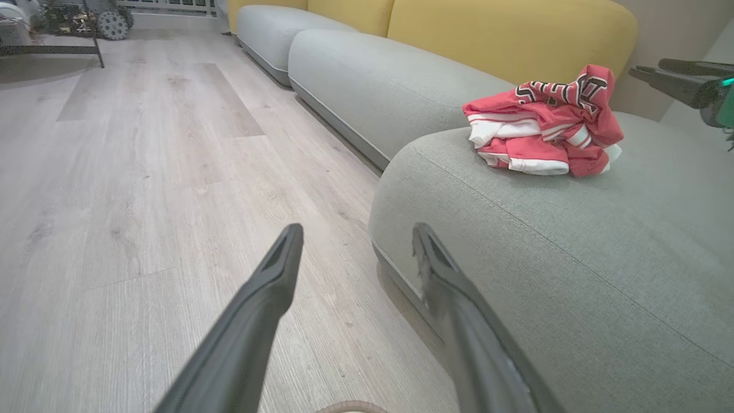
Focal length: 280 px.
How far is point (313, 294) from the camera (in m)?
0.618
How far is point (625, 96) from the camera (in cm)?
105.1
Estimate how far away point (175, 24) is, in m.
2.867
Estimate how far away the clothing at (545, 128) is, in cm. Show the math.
Physical size: about 14.6 cm
Edge pixels: (535, 80), (555, 174)
Apparent size = sqrt((555 - 535)^2 + (174 - 80)^2) = 96 px
Depth = focal length * physical size / apparent size = 280 * 14.6 / 96 = 42.6 cm
